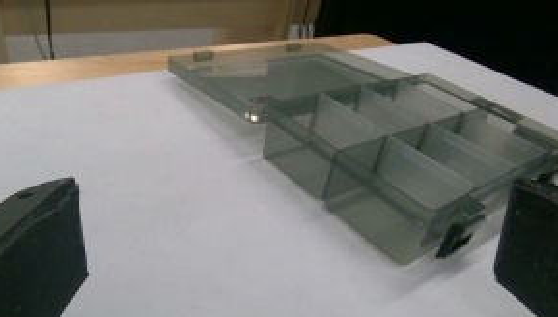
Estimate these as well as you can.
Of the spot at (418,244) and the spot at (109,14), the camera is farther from the spot at (109,14).
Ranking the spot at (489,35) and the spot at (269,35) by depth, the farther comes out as the spot at (269,35).
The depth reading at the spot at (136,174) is 26 centimeters.
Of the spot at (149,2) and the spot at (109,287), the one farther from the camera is the spot at (149,2).
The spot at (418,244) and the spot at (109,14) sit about 152 centimeters from each other.
